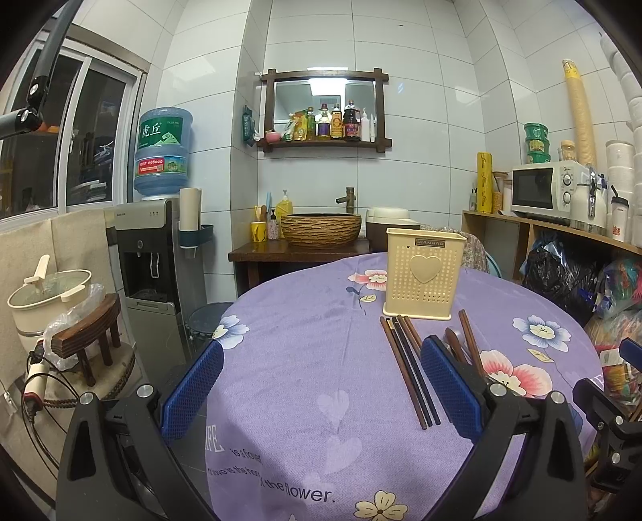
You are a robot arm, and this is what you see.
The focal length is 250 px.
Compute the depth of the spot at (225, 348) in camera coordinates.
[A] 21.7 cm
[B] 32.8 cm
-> [B]
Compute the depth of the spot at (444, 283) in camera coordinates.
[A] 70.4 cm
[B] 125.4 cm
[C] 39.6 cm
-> [C]
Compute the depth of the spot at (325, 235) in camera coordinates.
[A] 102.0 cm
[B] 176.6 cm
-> [A]
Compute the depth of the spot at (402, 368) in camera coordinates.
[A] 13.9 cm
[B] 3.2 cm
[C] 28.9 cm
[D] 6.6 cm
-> [C]
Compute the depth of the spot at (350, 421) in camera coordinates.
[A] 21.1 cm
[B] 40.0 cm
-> [A]
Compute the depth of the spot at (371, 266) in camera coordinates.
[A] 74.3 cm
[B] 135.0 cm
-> [A]
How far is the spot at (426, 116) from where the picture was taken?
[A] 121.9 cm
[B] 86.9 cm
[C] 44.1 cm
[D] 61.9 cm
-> [A]
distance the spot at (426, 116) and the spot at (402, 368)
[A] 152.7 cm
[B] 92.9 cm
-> [A]
